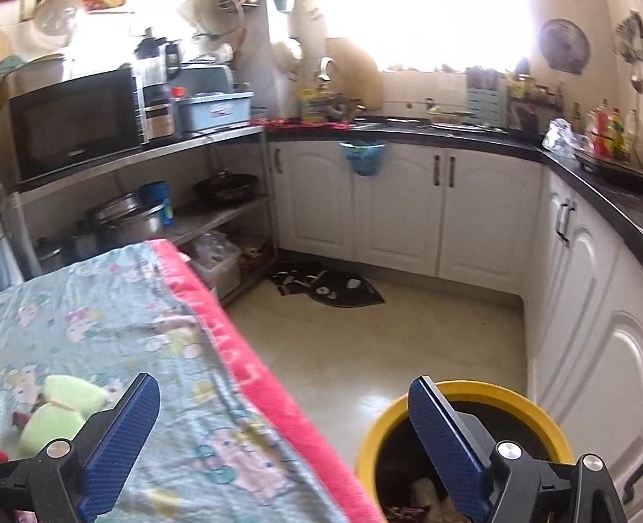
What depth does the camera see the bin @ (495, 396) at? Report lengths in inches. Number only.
14.8
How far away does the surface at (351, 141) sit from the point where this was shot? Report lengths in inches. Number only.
54.7
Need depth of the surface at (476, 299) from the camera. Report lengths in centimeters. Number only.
145.2
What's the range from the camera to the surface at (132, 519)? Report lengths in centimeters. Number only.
19.1
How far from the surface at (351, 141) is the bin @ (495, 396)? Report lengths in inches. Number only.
48.4
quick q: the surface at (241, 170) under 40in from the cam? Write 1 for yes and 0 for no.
0
